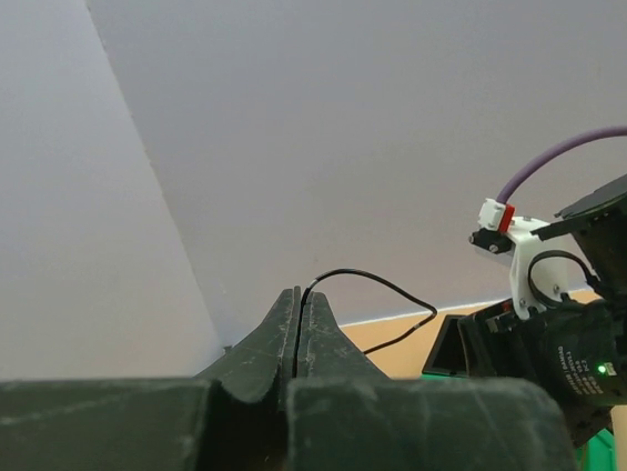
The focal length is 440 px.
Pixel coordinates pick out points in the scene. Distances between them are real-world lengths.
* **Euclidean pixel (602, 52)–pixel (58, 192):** 681 mm.
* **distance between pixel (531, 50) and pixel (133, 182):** 566 mm.
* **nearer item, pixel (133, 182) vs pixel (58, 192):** Pixel (58, 192).
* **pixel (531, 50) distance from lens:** 560 mm.
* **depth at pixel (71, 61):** 550 mm.
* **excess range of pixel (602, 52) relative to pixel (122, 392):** 517 mm.
